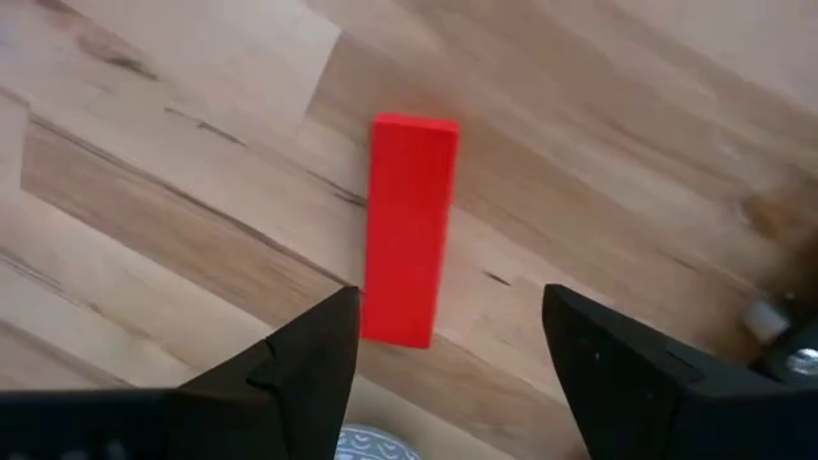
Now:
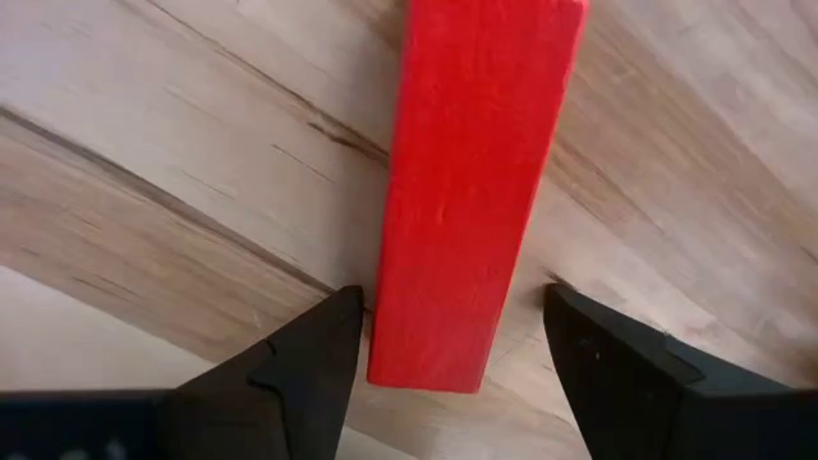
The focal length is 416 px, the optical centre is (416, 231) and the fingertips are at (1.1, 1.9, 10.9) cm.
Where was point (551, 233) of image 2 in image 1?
[482, 248]
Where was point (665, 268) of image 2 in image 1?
[563, 266]
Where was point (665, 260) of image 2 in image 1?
[561, 260]
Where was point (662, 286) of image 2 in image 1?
[563, 277]
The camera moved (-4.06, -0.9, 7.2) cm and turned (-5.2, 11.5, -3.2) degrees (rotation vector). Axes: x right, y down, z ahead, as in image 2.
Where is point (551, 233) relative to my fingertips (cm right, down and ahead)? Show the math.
Match in image 1: (482, 248)
Lens distortion: small
Corrected for the turn = (482, 248) rotated by (5.2, -11.5, 3.2) degrees = (398, 211)
Parallax in x = 398 - 551 = -153 px
Pixels from centre = 398 - 416 = -18 px
Depth = (focal length · move right - pixels from centre · move ahead) / parallax = (416 · (-4.06) - (-18) · 7.2) / (-153) = (-1688.96 - (-129.6)) / (-153) = -1559.36 / (-153) = 10.2 cm
Right of the camera = (x - centre x) · depth / focal length = (551 - 416) · 10.2 / 416 = 3.3 cm
Down from the camera = (y - centre y) · depth / focal length = (233 - 231) · 10.2 / 416 = 0.0 cm
Offset = (right, down, depth) - fingertips = (3.3, 0.0, 10.2) - (1.1, 1.9, 10.9) = (2.2, -1.9, -0.7) cm
Between the fingers? no
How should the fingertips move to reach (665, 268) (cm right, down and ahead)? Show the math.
Match in image 1: (563, 266)
Lens distortion: small
Corrected for the turn = (563, 266) rotated by (5.2, -11.5, 3.2) degrees = (473, 233)
Parallax in x = 473 - 665 = -192 px
Pixels from centre = 473 - 416 = 57 px
Depth = (focal length · move right - pixels from centre · move ahead) / parallax = (416 · (-4.06) - 57 · 7.2) / (-192) = (-1688.96 - 410.4) / (-192) = -2099.36 / (-192) = 10.9 cm
Right of the camera = (x - centre x) · depth / focal length = (665 - 416) · 10.9 / 416 = 6.5 cm
Down from the camera = (y - centre y) · depth / focal length = (268 - 231) · 10.9 / 416 = 1.0 cm
Offset = (right, down, depth) - fingertips = (6.5, 1.0, 10.9) - (1.1, 1.9, 10.9) = (5.4, -0.9, 0.0) cm
Between the fingers? no
